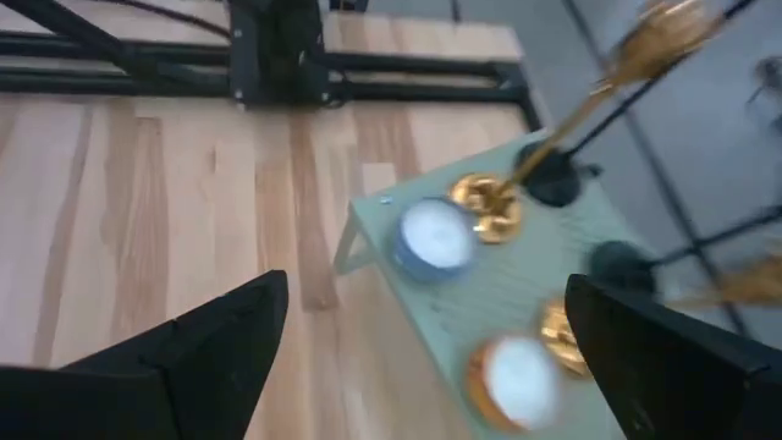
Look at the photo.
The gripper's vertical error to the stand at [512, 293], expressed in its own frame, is 0.11m down.
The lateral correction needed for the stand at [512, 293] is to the right.
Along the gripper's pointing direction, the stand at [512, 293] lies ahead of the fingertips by 0.18m.
